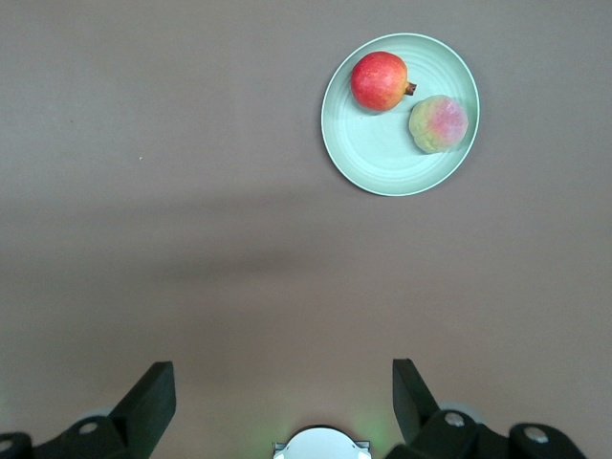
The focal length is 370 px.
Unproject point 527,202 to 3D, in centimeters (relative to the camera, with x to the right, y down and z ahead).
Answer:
(34.3, -4.5, 57.5)

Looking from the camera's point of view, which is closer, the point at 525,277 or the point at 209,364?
the point at 525,277

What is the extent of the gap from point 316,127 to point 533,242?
392mm

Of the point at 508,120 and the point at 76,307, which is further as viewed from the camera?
the point at 76,307

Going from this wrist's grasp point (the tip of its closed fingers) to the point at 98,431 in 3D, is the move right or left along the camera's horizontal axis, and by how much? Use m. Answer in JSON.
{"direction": "left", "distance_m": 0.047}

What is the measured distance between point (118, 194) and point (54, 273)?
192mm

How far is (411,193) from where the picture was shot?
1.849ft

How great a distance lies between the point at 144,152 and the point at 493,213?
1.837ft

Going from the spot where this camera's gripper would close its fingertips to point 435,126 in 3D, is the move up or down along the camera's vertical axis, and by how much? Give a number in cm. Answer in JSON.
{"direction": "up", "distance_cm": 19.9}

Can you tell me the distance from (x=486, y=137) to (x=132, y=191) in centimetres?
56.1

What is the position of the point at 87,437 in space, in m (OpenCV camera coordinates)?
(-0.059, 0.056, 0.099)

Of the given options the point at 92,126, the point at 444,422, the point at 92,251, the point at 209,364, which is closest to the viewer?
the point at 444,422

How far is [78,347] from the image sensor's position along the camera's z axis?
0.675 m

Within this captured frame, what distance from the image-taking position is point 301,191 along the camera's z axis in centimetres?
58.7

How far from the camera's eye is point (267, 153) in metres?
0.575

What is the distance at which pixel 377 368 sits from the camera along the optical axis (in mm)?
660

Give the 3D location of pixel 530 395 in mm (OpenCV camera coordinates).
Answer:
(399, 296, 659)

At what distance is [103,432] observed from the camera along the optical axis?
0.101 m

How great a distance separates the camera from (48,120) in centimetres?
57.6

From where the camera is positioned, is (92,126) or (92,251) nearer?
(92,126)

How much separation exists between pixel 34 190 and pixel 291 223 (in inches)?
16.80

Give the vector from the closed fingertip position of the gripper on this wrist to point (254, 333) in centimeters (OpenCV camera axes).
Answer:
(-8.4, 12.1, 48.9)

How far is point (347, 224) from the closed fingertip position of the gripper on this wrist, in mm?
445

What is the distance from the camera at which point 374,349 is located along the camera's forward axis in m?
0.650

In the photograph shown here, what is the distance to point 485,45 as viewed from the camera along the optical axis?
524 millimetres

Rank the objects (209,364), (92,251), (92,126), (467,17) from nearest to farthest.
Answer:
1. (467,17)
2. (92,126)
3. (92,251)
4. (209,364)

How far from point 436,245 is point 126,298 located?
0.537 meters
